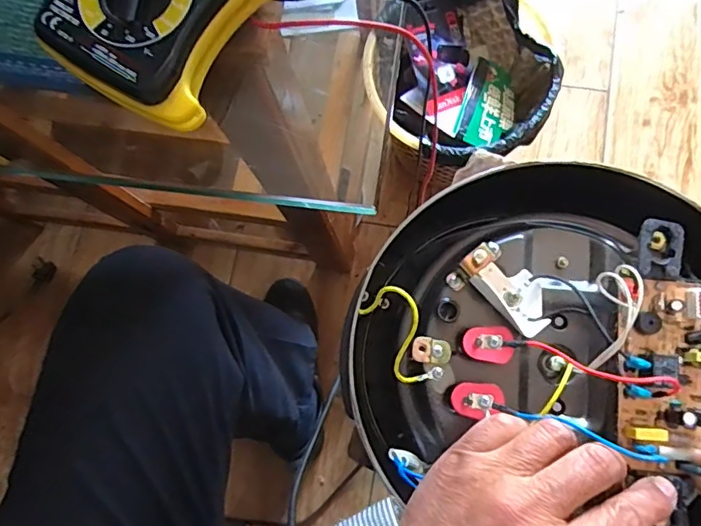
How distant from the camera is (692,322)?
0.317 meters

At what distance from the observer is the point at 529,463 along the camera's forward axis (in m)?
0.278

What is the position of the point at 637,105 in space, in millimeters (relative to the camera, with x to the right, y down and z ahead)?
(504, -276, 931)

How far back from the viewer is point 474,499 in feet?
0.892

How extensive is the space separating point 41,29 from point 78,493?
29.8 centimetres

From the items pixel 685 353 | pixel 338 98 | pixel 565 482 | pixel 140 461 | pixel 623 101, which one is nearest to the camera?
pixel 565 482

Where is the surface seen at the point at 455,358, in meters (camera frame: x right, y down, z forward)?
(0.070, 0.064, 0.349)

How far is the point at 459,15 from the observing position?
2.580 ft

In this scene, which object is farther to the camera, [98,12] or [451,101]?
[451,101]

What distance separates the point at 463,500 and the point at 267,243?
0.630 meters

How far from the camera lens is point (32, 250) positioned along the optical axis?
962 mm

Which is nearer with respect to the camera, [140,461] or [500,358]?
[500,358]

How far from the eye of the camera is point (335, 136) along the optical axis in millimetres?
775

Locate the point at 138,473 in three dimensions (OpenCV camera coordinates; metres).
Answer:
(-0.150, 0.148, 0.367)

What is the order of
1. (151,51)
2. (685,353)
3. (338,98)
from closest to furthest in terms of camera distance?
(151,51)
(685,353)
(338,98)

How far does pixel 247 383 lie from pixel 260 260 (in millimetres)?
431

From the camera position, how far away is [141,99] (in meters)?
0.211

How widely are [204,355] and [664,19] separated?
1.024 metres

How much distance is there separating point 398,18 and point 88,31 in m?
0.608

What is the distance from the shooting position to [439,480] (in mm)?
296

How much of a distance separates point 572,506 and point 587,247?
0.575ft

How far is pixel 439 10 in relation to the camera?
0.749m

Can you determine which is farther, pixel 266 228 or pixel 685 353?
pixel 266 228
